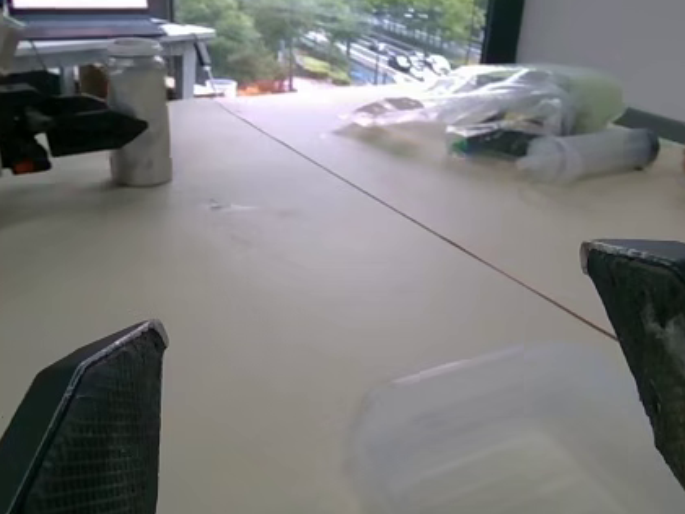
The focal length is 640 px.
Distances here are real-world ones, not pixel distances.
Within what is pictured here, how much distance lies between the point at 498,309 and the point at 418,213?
0.14 m

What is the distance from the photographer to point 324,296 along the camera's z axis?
0.36m

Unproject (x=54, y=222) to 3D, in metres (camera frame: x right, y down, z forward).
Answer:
(-0.194, -0.024, 0.423)

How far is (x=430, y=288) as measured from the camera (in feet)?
1.29

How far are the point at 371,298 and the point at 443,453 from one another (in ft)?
0.44

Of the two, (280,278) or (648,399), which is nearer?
(648,399)

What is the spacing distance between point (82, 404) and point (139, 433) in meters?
0.01

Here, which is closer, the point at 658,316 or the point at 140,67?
the point at 658,316

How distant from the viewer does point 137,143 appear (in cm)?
48.1

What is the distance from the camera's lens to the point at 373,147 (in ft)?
2.11

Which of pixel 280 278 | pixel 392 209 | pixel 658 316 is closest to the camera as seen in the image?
pixel 658 316

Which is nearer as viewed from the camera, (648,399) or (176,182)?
(648,399)

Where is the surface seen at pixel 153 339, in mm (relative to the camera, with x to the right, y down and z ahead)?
(-30, 13, 101)

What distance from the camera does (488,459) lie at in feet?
0.82

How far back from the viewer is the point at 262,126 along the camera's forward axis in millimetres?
672

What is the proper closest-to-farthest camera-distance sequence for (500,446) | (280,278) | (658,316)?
(658,316) → (500,446) → (280,278)

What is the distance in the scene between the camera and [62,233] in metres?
0.41

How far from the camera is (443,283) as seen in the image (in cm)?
40.0

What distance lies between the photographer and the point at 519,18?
96.6 cm

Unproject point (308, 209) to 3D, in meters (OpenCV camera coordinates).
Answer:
(-0.026, -0.035, 0.480)

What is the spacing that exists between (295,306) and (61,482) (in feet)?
0.92

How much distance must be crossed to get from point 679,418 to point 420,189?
1.565ft

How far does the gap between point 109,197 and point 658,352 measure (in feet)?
1.48
